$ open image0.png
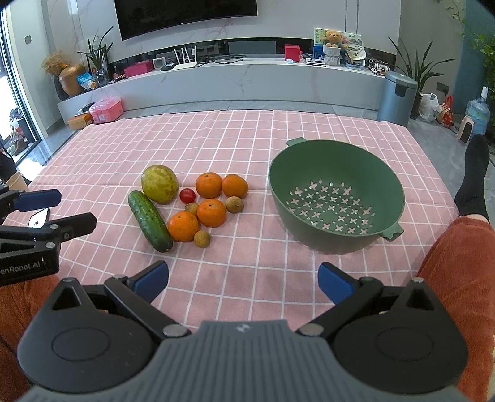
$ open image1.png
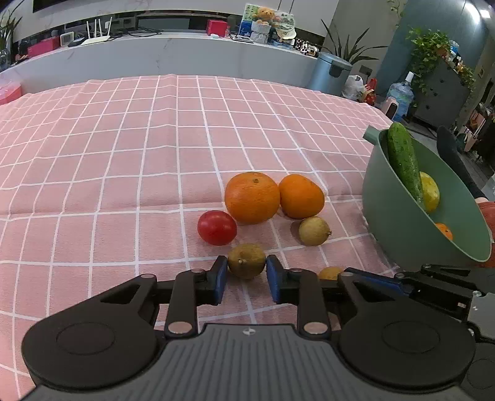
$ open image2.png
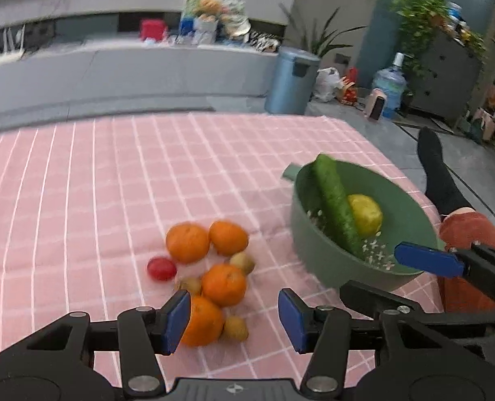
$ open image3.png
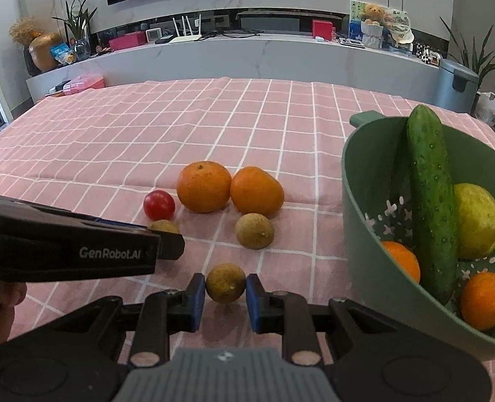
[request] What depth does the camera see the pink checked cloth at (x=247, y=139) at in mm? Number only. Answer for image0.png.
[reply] 518
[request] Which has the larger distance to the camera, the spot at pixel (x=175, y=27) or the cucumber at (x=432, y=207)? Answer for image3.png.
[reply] spot at pixel (x=175, y=27)
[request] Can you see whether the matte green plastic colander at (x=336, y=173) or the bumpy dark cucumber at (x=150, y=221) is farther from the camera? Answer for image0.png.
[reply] matte green plastic colander
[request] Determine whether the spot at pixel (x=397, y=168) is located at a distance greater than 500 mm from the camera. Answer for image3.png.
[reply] no
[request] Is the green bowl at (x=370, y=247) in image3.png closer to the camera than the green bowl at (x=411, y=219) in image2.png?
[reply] yes
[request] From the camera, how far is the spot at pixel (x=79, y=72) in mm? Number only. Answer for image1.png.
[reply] 1034
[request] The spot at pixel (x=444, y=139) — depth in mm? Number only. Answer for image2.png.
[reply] 2415
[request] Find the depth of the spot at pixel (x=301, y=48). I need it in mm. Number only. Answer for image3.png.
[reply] 1373
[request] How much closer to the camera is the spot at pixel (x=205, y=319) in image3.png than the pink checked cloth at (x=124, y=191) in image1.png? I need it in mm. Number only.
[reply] 30
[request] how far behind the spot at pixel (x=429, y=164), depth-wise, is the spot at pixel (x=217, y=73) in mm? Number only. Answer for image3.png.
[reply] 1408
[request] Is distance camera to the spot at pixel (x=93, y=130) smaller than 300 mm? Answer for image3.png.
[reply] no
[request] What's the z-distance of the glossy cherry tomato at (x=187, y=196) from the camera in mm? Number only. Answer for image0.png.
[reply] 379
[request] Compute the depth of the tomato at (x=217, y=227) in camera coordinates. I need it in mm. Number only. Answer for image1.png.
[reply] 169
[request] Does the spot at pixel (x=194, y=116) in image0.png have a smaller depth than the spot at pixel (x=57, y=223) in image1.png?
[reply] no
